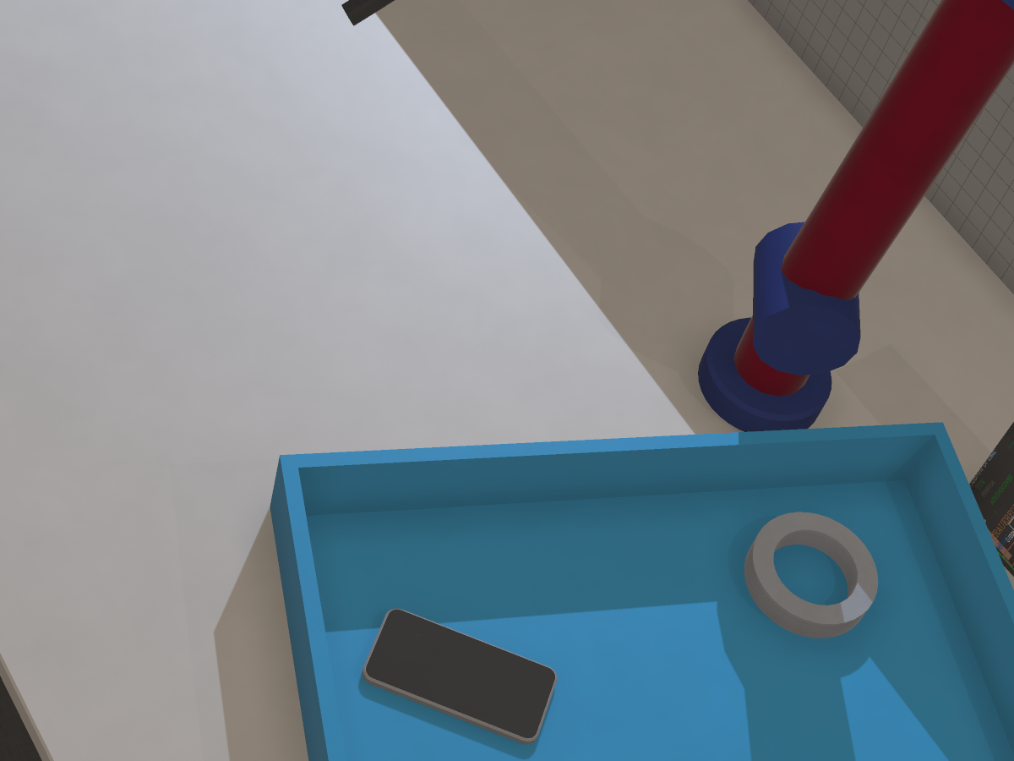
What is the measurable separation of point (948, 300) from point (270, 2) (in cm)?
76.5

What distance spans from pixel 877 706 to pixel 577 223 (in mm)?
563

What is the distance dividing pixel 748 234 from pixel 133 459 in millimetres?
676

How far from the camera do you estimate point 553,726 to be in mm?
1430

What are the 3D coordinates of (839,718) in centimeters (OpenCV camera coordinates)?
(27.5, 27.9, 149.0)

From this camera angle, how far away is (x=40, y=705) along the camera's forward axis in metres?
1.353

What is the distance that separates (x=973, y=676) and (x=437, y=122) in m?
0.754

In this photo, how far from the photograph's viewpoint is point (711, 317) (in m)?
1.742

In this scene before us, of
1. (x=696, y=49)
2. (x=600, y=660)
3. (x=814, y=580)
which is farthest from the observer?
(x=696, y=49)

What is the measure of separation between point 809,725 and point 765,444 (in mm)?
243

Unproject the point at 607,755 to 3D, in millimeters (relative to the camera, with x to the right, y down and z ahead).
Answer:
(79, 296, 1424)

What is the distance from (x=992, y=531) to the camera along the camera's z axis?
162.4 centimetres

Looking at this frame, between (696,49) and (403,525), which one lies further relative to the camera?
(696,49)

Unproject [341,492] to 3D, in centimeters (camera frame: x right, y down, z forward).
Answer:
(-13.6, 9.2, 148.5)

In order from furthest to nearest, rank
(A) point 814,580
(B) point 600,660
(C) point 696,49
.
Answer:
1. (C) point 696,49
2. (A) point 814,580
3. (B) point 600,660

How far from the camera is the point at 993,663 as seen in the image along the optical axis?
1.529 m

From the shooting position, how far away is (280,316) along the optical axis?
5.351ft

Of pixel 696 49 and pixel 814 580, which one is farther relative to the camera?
pixel 696 49

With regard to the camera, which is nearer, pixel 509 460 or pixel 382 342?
pixel 509 460

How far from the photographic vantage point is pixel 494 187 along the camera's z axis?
5.868 feet

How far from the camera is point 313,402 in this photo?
1.580 m

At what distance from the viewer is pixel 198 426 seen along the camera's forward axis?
153.9 cm

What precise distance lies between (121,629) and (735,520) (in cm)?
54.2
